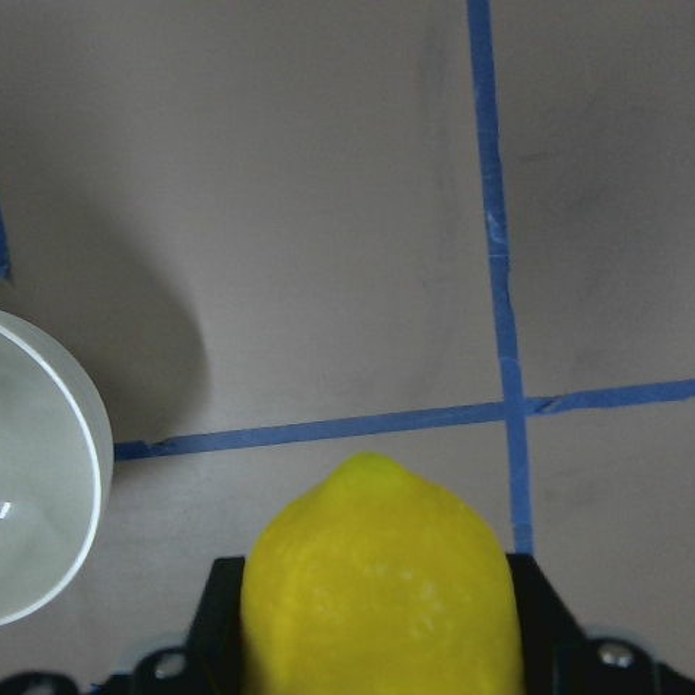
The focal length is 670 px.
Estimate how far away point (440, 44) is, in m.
0.304
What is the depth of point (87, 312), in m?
0.341
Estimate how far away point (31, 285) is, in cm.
34.1
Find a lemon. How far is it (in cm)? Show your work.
Location: (378, 592)
Edges: (245, 574), (508, 574)
Size in the image = 508 - 245 = 263 px
Physical size ≈ 5.2 cm
Distance = focal length × physical size / size in the image = 670 × 5.2 / 263 = 13.2 cm
